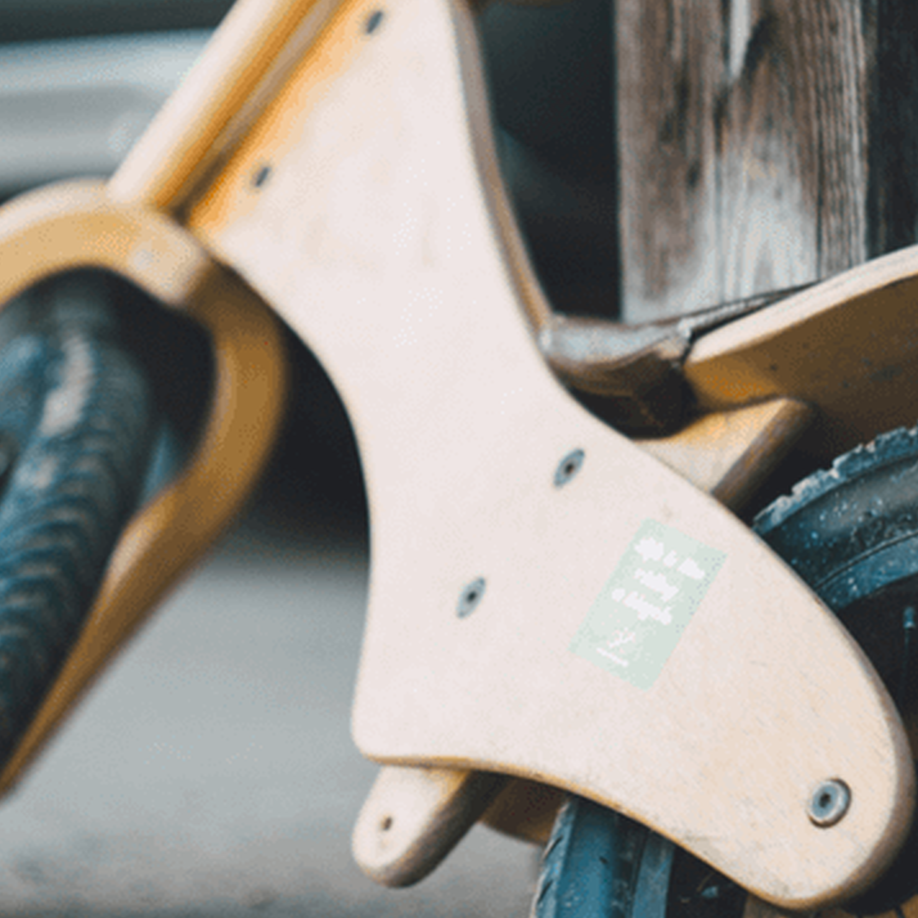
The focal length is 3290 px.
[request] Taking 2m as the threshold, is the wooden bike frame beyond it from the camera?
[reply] No
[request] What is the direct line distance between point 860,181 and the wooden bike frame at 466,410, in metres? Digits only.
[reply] 0.17
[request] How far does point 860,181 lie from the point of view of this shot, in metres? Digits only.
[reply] 1.20
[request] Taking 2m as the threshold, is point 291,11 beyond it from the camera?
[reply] No
